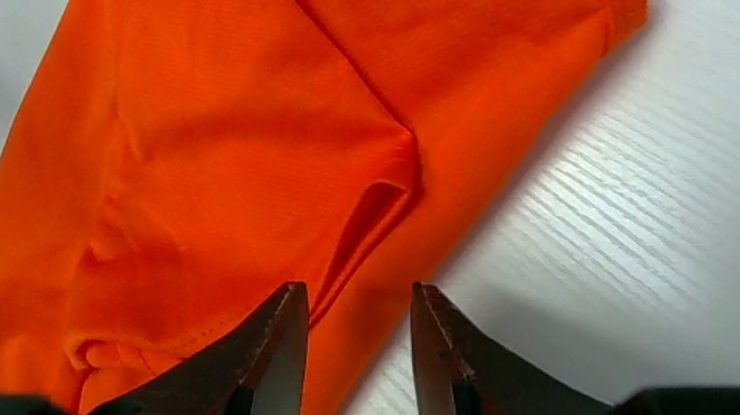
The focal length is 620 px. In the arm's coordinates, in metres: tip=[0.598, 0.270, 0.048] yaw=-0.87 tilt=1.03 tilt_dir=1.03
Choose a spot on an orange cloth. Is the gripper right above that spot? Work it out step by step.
Orange cloth: at (291, 86)
Where the gripper would land: (395, 294)
Error right in the picture: about -0.030 m
Error up in the picture: about 0.061 m
Picture right, in the arm's axes = (cos(yaw), sin(yaw)) = (cos(-0.87), sin(-0.87)) = (0.645, -0.764)
Picture up, in the arm's axes = (-sin(yaw), cos(yaw)) = (0.764, 0.645)
Move = error right * picture right + error up * picture up = -0.030 * (0.645, -0.764) + 0.061 * (0.764, 0.645) = (0.027, 0.062) m
Target = tip + move = (0.598, 0.270) + (0.027, 0.062) = (0.625, 0.332) m
Length of the move = sqrt(0.027^2 + 0.062^2) = 0.068 m
Lined up (within 0.02 m)? 0.068 >= 0.02, so no
